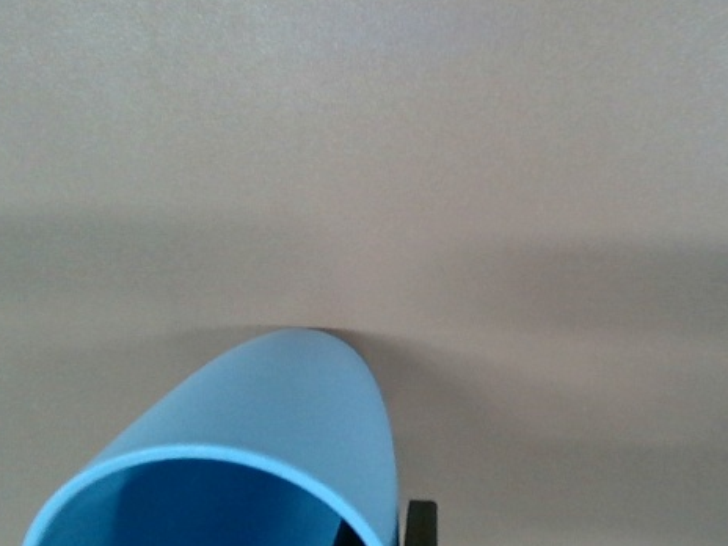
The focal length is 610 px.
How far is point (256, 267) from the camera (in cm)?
21.1
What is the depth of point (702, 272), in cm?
20.4
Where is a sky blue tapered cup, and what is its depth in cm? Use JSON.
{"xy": [234, 480], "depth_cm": 19.5}
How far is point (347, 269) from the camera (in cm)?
21.0
